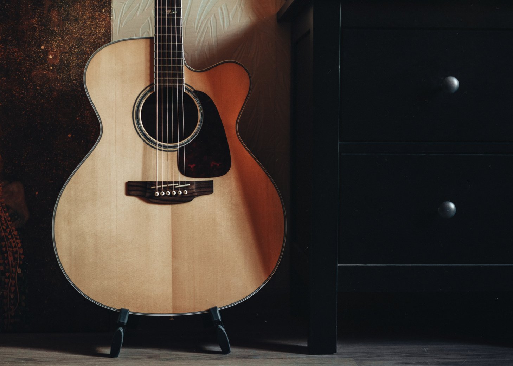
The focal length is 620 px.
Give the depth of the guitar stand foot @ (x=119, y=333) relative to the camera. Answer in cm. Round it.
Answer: Roughly 112 centimetres.
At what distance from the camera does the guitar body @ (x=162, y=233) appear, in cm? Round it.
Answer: About 113 centimetres from the camera.
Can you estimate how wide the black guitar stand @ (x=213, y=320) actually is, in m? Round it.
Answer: Probably around 0.20 metres.
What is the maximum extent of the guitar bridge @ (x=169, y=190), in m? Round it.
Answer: About 0.16 metres.
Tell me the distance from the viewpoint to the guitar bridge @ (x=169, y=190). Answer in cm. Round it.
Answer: About 114 centimetres.
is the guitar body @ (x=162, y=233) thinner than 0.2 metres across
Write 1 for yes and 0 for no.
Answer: 0
